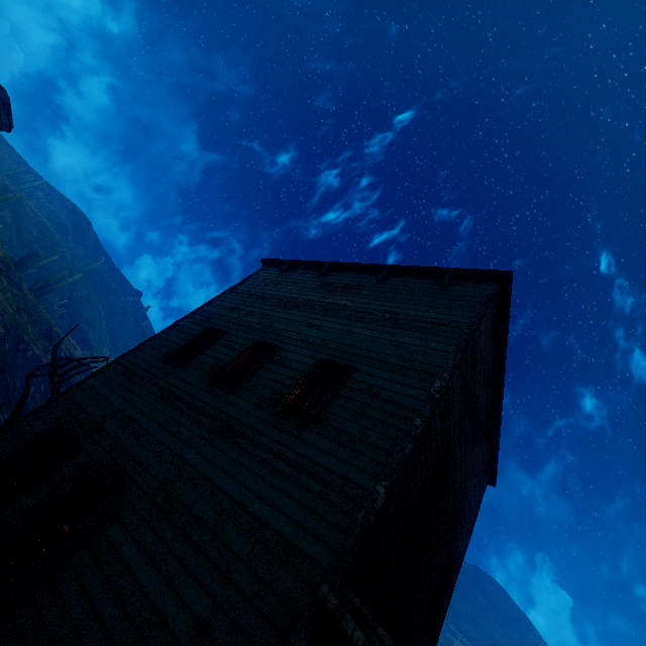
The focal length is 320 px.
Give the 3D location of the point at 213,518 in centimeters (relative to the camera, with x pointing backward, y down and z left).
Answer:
(-430, 260, 146)

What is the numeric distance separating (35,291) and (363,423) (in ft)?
145

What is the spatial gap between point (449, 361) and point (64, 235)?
99.7 meters

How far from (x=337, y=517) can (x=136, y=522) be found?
2.88 m

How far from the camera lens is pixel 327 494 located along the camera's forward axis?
4.22 m

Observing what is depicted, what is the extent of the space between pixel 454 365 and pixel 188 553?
188 inches

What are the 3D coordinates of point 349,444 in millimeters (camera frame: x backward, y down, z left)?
(-4781, 1800, -396)

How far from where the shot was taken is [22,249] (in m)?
47.8

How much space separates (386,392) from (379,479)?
1602 millimetres

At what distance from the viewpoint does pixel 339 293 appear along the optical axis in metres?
9.02

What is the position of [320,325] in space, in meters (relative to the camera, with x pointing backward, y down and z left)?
(-7.80, 0.06, 0.06)

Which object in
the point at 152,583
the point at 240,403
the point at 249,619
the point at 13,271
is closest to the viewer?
the point at 249,619

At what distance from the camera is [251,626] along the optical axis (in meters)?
3.25

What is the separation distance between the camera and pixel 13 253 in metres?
46.2

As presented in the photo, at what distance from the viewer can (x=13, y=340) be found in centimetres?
2283

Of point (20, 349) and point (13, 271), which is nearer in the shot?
point (20, 349)

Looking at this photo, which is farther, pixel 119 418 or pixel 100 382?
pixel 100 382

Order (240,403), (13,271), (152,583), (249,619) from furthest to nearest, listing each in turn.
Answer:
(13,271) → (240,403) → (152,583) → (249,619)

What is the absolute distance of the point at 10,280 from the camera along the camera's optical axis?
2686 cm

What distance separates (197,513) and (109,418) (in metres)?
3.55

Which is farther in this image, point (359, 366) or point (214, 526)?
point (359, 366)

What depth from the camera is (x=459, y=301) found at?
287 inches

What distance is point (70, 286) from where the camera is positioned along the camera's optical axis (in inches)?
2093
